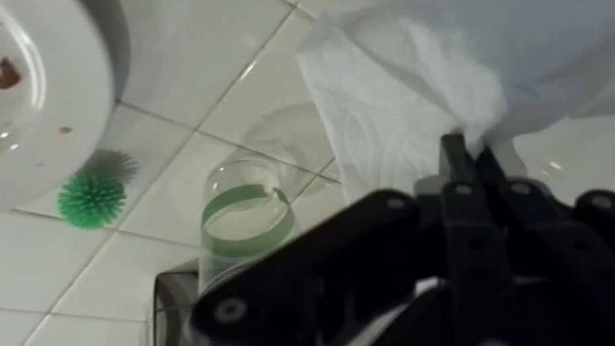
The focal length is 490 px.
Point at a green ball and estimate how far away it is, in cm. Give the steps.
Pixel: (91, 199)
Endpoints: (84, 229), (97, 176)
Span in pixels = √((97 - 84)² + (229 - 176)²) = 55 px
Actual span ≈ 3.5 cm
Depth = focal length · actual span / span in pixels = 490 · 3.5 / 55 = 31.2 cm
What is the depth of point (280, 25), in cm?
30.7
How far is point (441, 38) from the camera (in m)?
0.165
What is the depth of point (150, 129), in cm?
32.4
